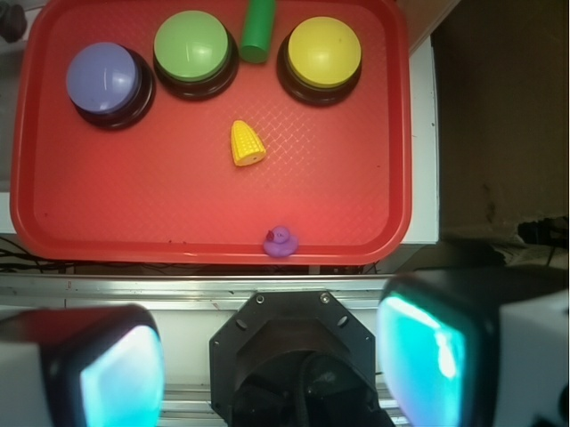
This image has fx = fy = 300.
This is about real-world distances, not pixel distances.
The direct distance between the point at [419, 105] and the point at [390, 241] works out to 151 mm.
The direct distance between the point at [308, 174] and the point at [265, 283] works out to 116 mm.
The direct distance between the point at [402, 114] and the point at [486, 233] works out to 157 mm.
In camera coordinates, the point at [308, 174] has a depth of 296 mm.
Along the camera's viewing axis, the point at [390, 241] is 288 mm out.
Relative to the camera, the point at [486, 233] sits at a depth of 302 mm.
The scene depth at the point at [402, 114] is 290 mm.
